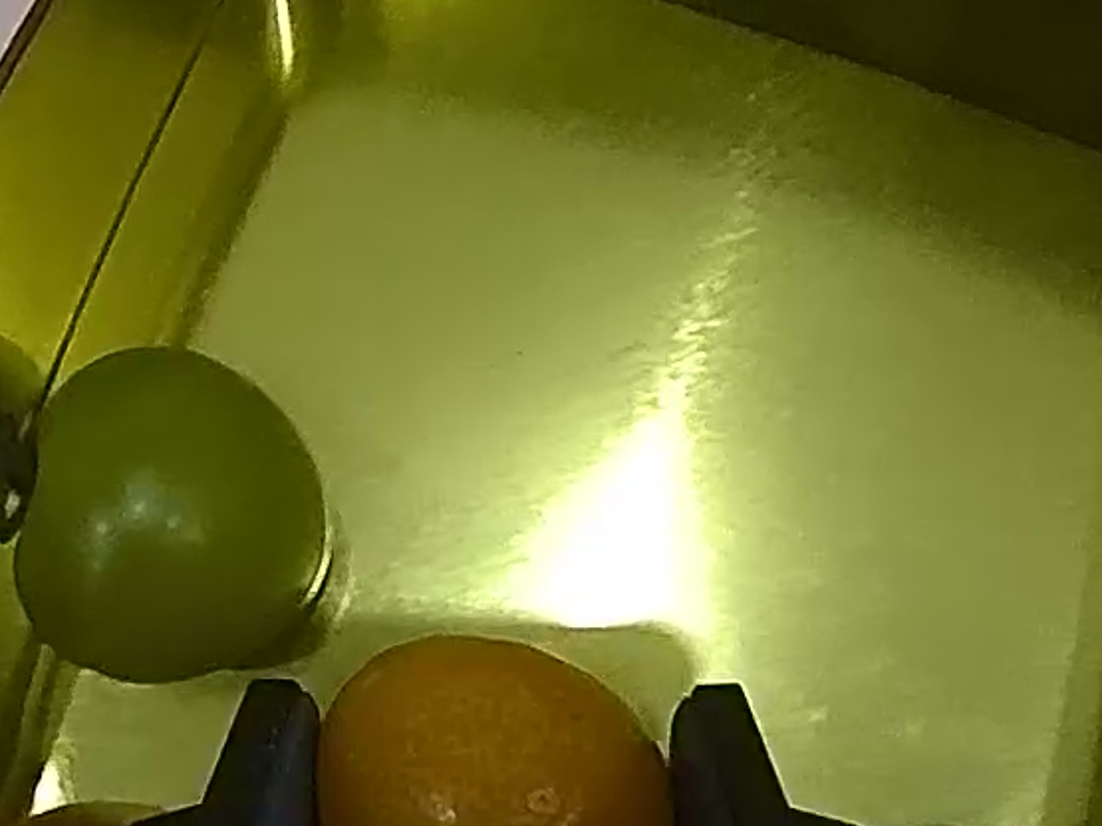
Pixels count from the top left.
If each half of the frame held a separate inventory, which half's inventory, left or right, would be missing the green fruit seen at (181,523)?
right
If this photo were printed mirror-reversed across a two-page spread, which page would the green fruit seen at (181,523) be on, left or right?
right
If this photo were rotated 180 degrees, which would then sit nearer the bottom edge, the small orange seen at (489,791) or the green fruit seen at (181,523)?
the green fruit
